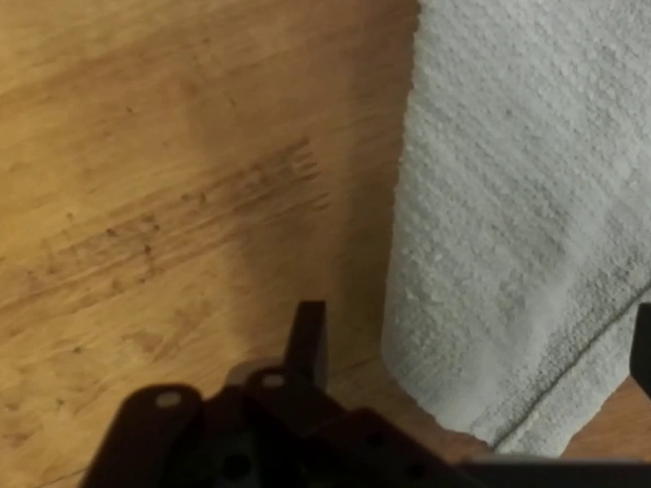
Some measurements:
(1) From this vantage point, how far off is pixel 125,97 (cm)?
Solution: 17.8 cm.
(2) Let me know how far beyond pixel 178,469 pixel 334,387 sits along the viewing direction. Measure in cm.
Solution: 9.4 cm.
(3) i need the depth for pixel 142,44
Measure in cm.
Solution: 17.5 cm.
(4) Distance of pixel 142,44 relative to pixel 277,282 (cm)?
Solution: 7.9 cm.
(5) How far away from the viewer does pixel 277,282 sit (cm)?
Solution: 18.7 cm.
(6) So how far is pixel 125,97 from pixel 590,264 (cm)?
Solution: 14.7 cm.
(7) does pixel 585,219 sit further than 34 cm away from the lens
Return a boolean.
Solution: False
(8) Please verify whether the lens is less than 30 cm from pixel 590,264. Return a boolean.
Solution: True
